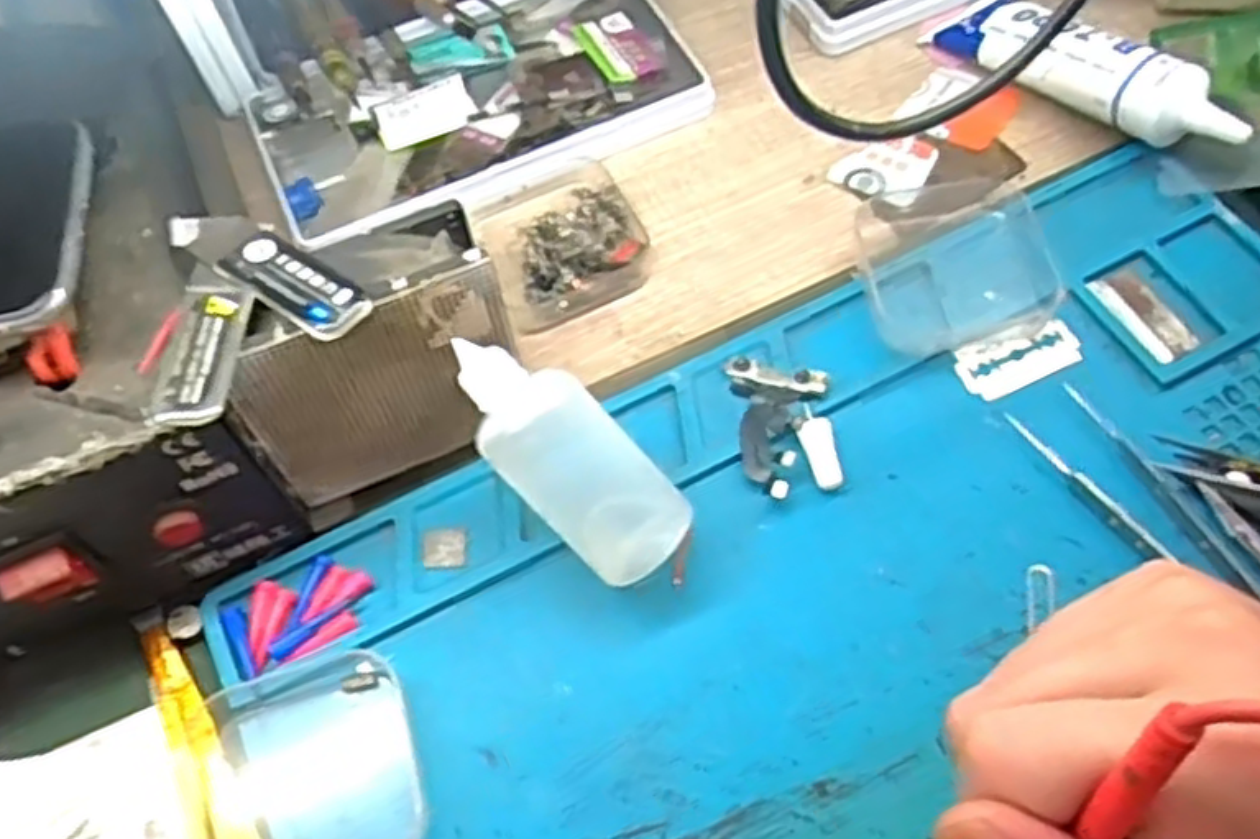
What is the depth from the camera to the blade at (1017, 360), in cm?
35.7
